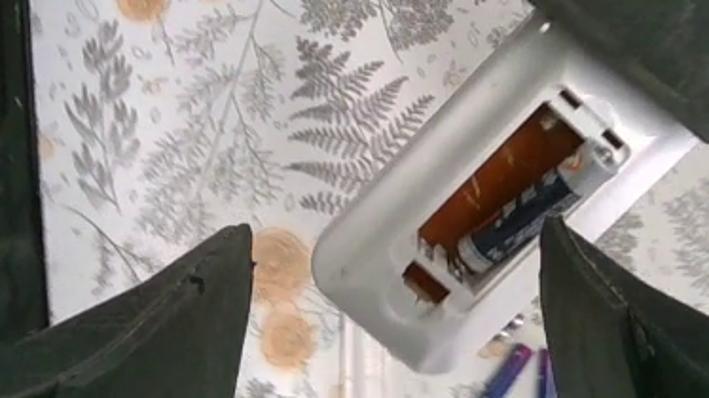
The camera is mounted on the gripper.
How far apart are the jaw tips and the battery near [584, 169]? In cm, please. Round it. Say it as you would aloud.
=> Five centimetres
